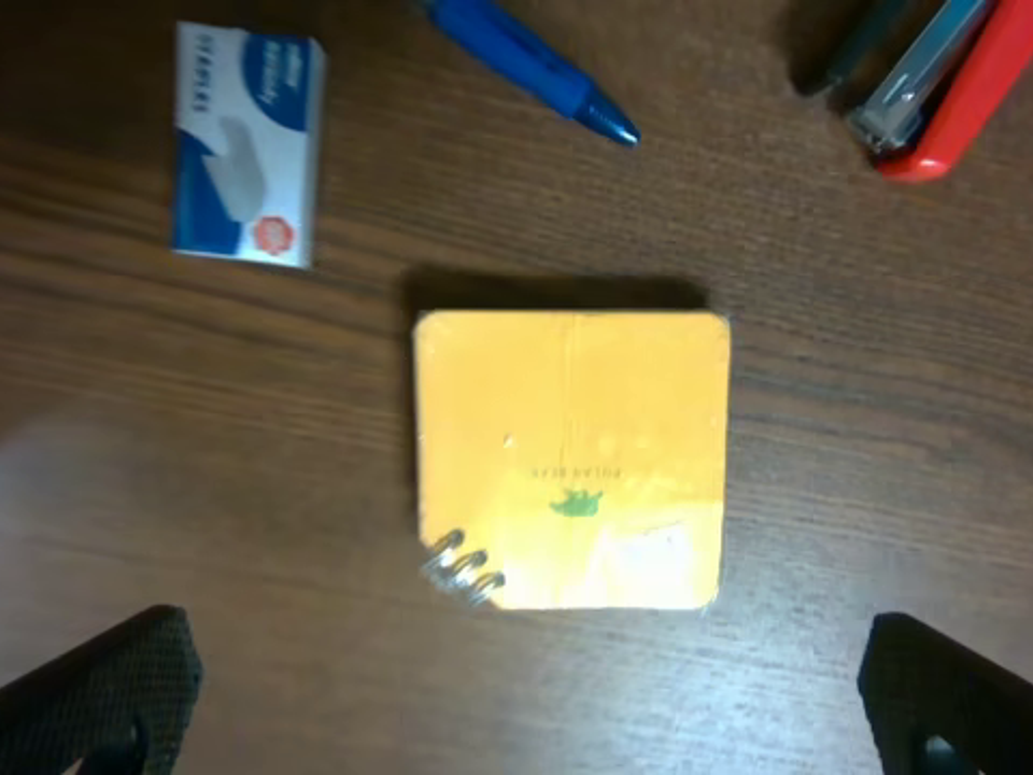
**Tell me how far into the scene the yellow notepad sits, measured from the camera. (Unit: cm) Digits only.**
18.0

**I'm curious how wide the yellow notepad is. (Unit: cm) Digits only.**
7.9

**Checking: how far is the red-black stapler from my camera right now? (Unit: cm) Digits only.**
16.9

**Roughly how far is the red-black stapler at (917,121) from the blue pen at (521,50) in the actual scene? (Unit: cm) Digits only.**
9.8

